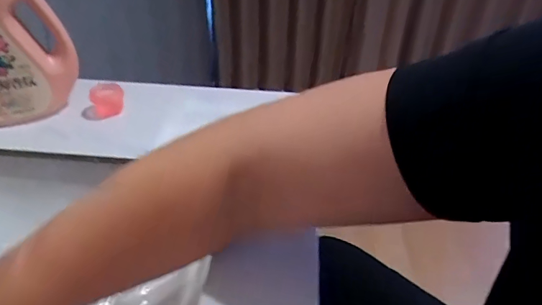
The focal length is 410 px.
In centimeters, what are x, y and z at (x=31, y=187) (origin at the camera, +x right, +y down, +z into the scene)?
(-27.9, 4.1, 47.5)

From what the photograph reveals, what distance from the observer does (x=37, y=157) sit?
468 millimetres

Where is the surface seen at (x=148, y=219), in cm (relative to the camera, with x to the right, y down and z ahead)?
(-9.2, 5.0, 30.6)

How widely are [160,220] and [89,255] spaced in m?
0.059

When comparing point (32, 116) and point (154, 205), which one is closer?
point (154, 205)

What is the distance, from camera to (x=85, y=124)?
0.519 metres

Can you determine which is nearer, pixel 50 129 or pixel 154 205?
pixel 154 205

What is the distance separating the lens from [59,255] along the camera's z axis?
301mm

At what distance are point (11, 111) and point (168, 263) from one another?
12.95 inches

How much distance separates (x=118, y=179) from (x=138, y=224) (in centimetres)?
3.7

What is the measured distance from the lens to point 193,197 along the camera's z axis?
301mm

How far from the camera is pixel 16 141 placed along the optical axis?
19.58 inches

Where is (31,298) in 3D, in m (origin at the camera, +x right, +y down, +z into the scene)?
(-0.175, 0.107, 0.299)

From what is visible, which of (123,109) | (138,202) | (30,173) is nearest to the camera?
(138,202)

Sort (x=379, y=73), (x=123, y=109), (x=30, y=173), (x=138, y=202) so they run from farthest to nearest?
(x=123, y=109)
(x=30, y=173)
(x=138, y=202)
(x=379, y=73)

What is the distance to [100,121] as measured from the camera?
20.52 inches

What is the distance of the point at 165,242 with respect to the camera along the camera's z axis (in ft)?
1.025

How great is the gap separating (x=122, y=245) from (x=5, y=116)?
0.309m

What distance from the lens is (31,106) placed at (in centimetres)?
50.4

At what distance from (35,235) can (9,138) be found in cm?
26.0

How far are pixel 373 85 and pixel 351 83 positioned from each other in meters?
0.015

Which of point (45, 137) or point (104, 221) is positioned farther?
point (45, 137)

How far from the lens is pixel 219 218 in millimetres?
307
